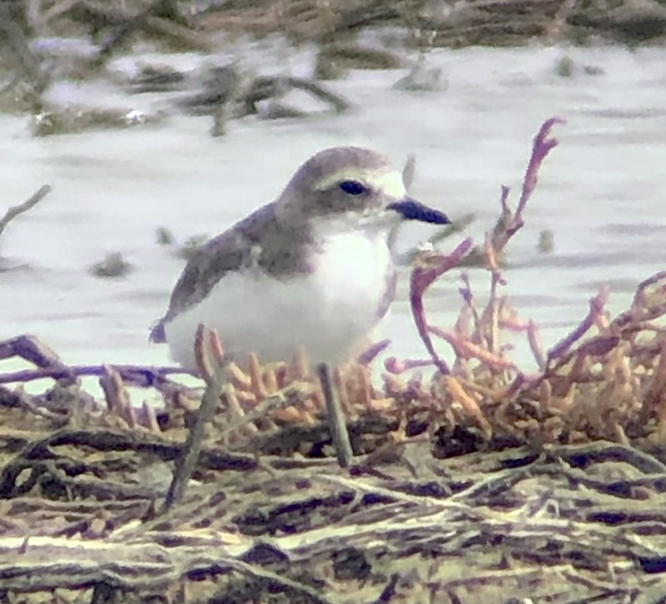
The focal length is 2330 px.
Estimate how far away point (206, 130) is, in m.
0.854
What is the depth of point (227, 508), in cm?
65.3
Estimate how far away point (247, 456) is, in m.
0.664
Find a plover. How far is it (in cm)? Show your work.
Pixel: (300, 266)
Edges: (172, 356), (404, 189)
Apparent size = sqrt((404 - 172)^2 + (356 - 189)^2) = 286 px
Actual size ≈ 9.5 cm
Distance = focal length * actual size / apparent size = 2330 * 9.5 / 286 = 77.4 cm
